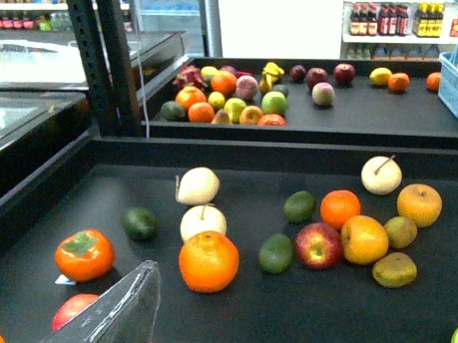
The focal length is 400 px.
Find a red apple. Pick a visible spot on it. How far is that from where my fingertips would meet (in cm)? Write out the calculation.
Where the fingertips would meet: at (316, 276), depth ~ 10.0 cm
Red apple: at (317, 245), depth ~ 68.6 cm
Ahead = object depth - fingertip depth = 68.6 - 10.0 = 58.6 cm
Right of the fingertips ~ 4.7 cm
Down from the fingertips ~ 7.8 cm
Distance = sqrt(ahead**2 + right**2 + down**2) = sqrt(58.6**2 + 4.7**2 + 7.8**2) = 59.3 cm
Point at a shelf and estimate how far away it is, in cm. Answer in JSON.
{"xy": [295, 332], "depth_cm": 59.4}
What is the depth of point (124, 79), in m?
0.99
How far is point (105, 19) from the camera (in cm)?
90.6
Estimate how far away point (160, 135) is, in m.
1.21
